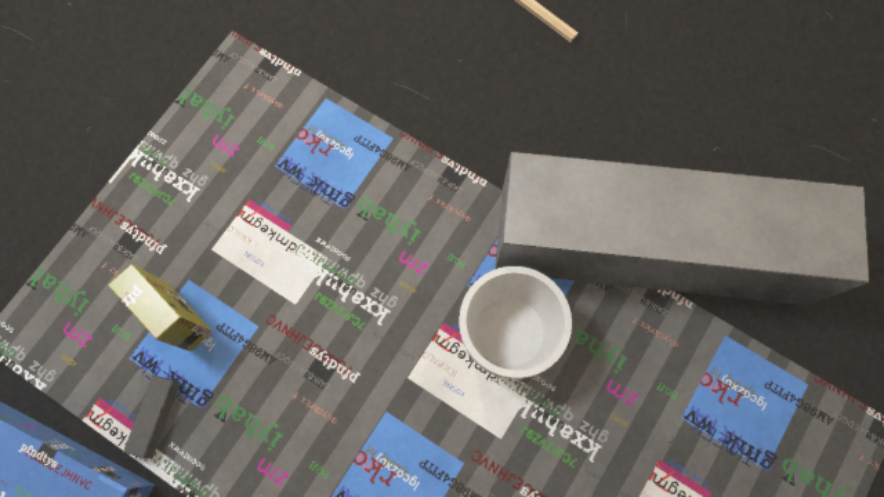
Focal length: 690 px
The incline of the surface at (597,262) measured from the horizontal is 90 degrees.
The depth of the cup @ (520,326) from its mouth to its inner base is 53 millimetres.
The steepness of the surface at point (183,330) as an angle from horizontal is 90 degrees.
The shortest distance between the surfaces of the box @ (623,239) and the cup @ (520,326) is 8 millimetres.
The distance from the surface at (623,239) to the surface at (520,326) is 113 millimetres.
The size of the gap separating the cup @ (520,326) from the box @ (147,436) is 223 millimetres.
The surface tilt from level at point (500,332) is 0 degrees.
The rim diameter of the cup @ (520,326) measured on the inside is 71 millimetres.
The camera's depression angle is 74 degrees.
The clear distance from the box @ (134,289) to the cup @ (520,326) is 196 millimetres.
